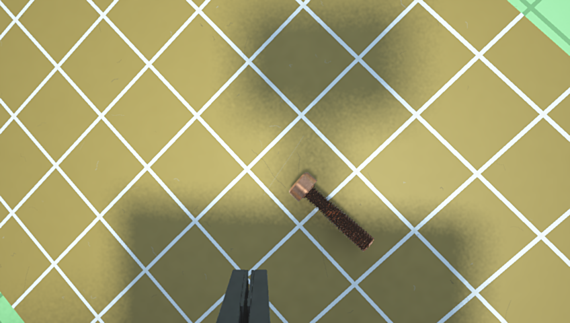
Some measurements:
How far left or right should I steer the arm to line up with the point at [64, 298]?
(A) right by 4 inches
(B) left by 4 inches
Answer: (B) left by 4 inches
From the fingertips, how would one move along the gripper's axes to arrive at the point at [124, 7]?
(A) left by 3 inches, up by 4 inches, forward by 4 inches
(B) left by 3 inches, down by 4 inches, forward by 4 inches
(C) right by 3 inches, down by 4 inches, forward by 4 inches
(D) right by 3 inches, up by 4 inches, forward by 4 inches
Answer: (A) left by 3 inches, up by 4 inches, forward by 4 inches
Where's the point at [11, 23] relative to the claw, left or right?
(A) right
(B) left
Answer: (B) left
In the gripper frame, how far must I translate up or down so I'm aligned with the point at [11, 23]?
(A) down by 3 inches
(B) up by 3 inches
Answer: (B) up by 3 inches
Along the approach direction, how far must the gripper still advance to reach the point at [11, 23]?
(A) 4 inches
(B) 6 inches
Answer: (A) 4 inches
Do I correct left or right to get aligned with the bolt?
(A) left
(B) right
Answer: (B) right
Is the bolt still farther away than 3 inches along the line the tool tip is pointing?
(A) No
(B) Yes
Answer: (A) No
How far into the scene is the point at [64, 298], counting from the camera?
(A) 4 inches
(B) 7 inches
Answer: (B) 7 inches
